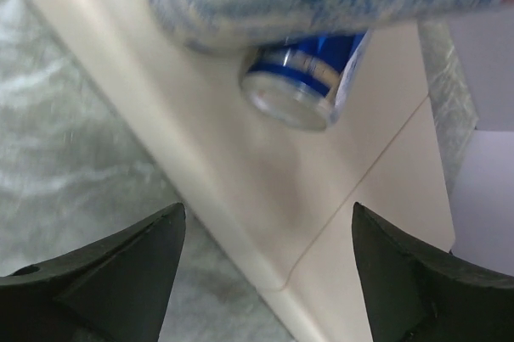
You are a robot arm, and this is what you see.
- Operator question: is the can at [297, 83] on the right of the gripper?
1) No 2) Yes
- 2
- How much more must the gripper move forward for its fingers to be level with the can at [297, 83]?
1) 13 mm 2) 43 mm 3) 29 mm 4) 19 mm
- 2
